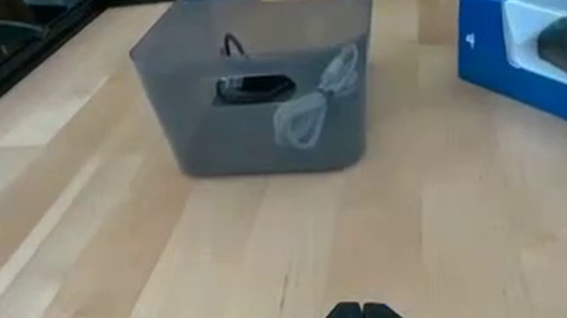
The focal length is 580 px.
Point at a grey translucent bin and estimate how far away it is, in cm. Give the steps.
Pixel: (235, 114)
Edge pixels: (139, 70), (367, 60)
Size in pixels = √((367 - 139)² + (70 - 60)²) = 228 px
Physical size ≈ 12.9 cm
Depth = focal length × physical size / size in pixels = 580 × 12.9 / 228 = 32.8 cm
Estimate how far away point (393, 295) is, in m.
0.276
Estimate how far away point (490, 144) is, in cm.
36.9
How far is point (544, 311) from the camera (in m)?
0.256
